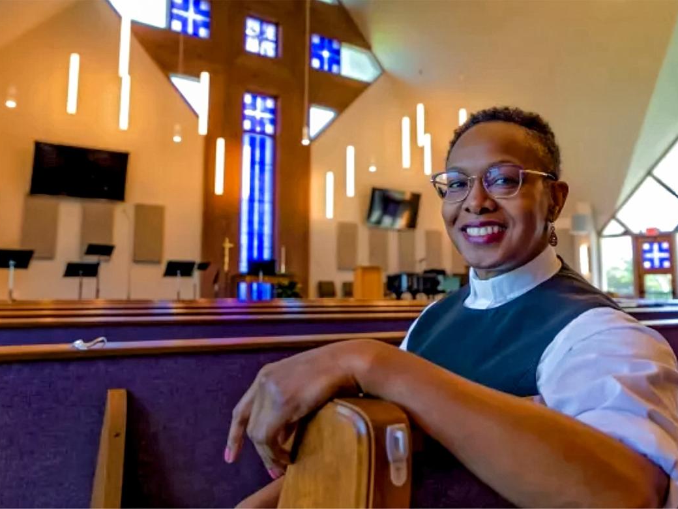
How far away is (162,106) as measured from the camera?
24.8ft

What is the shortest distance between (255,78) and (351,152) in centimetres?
240

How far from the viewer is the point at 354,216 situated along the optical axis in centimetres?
907

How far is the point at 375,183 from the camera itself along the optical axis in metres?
9.35

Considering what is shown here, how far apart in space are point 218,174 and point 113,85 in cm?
244

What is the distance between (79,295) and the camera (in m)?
6.55

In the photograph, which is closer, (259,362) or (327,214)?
(259,362)

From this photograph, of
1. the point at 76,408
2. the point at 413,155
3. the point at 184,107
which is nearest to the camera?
the point at 76,408

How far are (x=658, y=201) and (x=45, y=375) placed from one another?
415 inches

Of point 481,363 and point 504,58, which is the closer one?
point 481,363

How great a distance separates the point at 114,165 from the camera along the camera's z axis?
705 centimetres

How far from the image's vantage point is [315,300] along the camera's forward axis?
190 inches

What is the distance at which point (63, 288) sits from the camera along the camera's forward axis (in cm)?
665

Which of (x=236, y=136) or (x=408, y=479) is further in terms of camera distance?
(x=236, y=136)

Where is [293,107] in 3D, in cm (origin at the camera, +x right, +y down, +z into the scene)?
(-81, -257, 881)

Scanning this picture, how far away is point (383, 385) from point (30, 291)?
7238mm

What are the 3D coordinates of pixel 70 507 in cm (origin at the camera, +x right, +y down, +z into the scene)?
(-62, 59, 116)

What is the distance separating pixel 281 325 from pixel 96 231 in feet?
18.4

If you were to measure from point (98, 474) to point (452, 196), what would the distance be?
3.26 ft

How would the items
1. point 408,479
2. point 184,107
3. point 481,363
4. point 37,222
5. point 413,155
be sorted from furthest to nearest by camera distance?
point 413,155 > point 184,107 > point 37,222 > point 481,363 > point 408,479

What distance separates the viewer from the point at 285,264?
330 inches

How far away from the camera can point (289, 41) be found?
899cm

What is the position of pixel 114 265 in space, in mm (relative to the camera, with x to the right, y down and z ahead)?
(-3151, 160, 7006)
